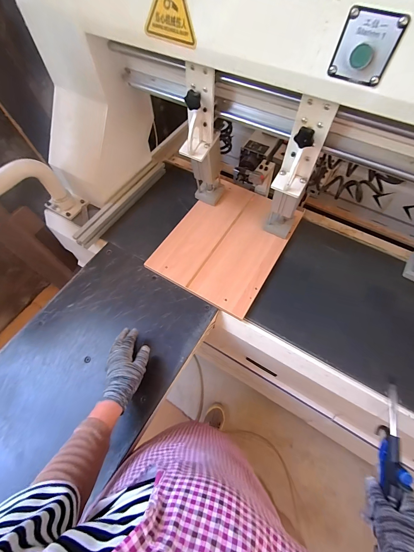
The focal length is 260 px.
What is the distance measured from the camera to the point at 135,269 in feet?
2.49

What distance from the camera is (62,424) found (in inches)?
22.39

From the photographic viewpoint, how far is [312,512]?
118.4 cm

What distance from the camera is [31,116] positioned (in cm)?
108.1

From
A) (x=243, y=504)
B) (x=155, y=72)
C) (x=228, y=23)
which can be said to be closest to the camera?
(x=243, y=504)

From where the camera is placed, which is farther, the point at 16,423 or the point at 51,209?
the point at 51,209

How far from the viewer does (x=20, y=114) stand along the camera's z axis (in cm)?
104.4

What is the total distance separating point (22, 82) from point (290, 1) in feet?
3.60

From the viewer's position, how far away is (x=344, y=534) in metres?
1.12

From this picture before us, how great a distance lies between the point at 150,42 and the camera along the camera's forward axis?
499 millimetres

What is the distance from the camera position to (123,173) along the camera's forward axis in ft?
2.76

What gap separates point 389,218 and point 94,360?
5.209 ft

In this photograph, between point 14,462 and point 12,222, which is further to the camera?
point 12,222

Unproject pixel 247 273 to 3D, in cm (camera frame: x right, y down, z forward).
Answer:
(11.4, -0.8, 73.2)

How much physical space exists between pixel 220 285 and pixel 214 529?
0.52 m

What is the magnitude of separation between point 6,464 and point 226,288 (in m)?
0.60

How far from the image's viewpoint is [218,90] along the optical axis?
571 millimetres

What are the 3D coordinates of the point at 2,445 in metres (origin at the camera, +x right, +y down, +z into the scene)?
(-0.424, 0.351, 0.543)

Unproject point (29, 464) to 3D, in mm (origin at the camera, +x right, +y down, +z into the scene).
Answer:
(-362, 383, 535)

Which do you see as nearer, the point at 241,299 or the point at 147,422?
the point at 147,422

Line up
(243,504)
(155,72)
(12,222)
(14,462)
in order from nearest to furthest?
(243,504)
(14,462)
(155,72)
(12,222)

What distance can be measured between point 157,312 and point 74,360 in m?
0.22

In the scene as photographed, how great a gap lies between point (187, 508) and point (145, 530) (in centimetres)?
4.6
